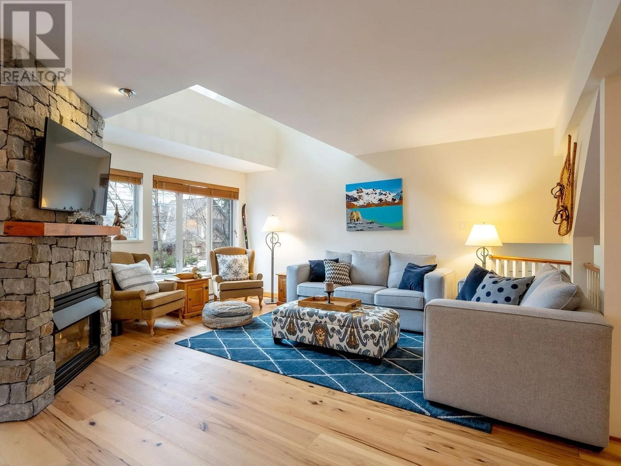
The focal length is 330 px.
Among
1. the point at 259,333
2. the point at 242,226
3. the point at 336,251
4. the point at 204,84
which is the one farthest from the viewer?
the point at 242,226

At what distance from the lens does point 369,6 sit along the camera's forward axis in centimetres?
181

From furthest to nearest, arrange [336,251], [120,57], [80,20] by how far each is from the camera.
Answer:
[336,251], [120,57], [80,20]

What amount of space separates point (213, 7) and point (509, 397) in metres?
2.75

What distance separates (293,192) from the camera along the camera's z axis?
19.5 ft

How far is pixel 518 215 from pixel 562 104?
144 cm

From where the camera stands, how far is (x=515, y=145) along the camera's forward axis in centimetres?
415

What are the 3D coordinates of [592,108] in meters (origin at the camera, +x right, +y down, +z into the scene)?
(1.94, -0.86, 2.29)

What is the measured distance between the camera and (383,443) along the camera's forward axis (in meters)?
1.84

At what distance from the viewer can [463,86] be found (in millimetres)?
2844

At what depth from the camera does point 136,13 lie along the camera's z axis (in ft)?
5.98

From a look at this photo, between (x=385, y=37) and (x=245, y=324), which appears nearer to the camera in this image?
(x=385, y=37)

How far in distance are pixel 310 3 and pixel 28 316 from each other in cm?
256

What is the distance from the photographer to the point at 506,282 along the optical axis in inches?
98.4

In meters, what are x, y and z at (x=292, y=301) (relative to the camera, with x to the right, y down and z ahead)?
(-0.21, 0.82, 3.95)

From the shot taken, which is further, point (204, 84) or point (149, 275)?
point (149, 275)

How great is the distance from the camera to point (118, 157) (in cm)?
439

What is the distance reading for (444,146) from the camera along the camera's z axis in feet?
15.2

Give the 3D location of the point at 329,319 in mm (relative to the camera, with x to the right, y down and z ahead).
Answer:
(176, 807, 3102)

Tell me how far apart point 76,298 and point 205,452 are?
1.87 metres

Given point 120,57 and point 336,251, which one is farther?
point 336,251

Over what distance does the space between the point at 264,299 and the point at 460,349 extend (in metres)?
4.23

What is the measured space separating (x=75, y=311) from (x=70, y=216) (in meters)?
0.77
